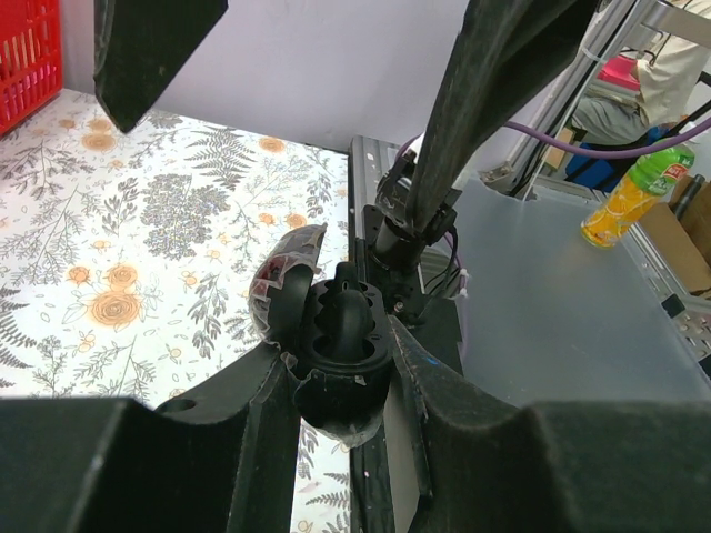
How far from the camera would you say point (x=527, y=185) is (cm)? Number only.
77.7

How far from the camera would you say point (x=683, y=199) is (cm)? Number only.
197.3

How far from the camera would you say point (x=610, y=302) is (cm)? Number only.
64.7

